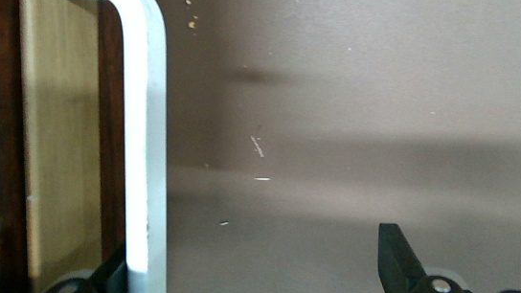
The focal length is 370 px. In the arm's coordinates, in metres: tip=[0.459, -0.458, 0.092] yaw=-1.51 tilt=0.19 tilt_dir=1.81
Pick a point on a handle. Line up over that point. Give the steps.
Handle: at (146, 146)
Where the gripper would land: (304, 162)
Offset right in the image ≈ -0.025 m
Offset up in the image ≈ 0.053 m
Image right, in the arm's axes = (cos(yaw), sin(yaw)) = (cos(-1.51), sin(-1.51)) = (0.061, -0.998)
Image up, in the arm's axes = (-sin(yaw), cos(yaw)) = (0.998, 0.061)
Move = offset right · image right + offset up · image up = -0.025 · (0.061, -0.998) + 0.053 · (0.998, 0.061) = (0.051, 0.028) m
Target = tip + move = (0.459, -0.458) + (0.051, 0.028) = (0.510, -0.430) m
Distance to move = √(0.051² + 0.028²) = 0.058 m
Lined up before the move (within 0.02 m)? 0.058 ≥ 0.02, so no
